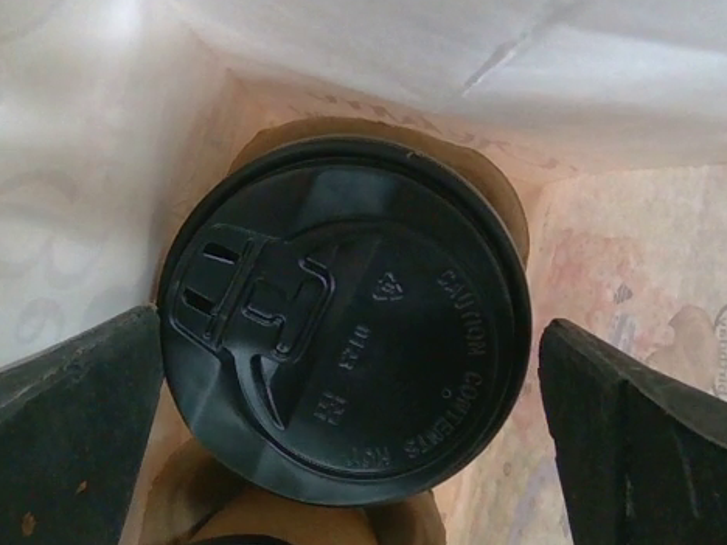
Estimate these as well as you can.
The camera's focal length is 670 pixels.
Prompt: Distance of the lidded cup at pixel (345, 297) from the lens (inches)?
Response: 5.5 inches

Prompt: Out of the surface at (25, 374) and the surface at (558, 409), which is closer in?
Response: The surface at (25, 374)

Prompt: Between the surface at (107, 531) and the lidded cup at pixel (345, 297), what's the distance (inches)?
Response: 2.4 inches

Prompt: Estimate depth: the surface at (125, 468). Give it in inches.
Response: 5.1 inches

